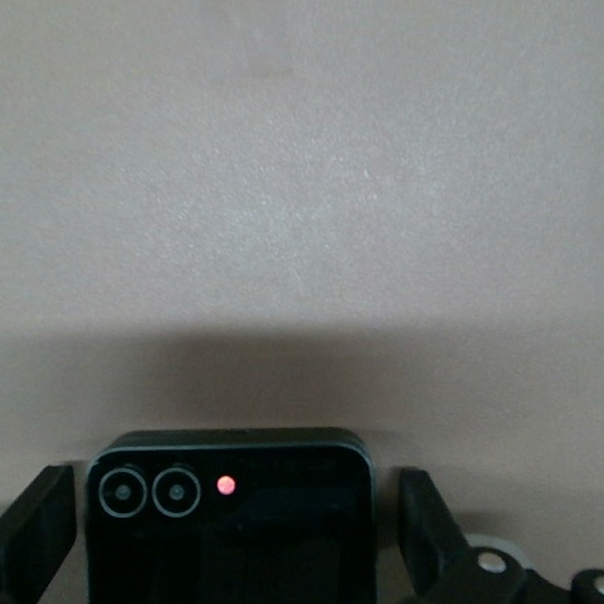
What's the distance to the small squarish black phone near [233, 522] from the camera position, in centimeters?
13 cm
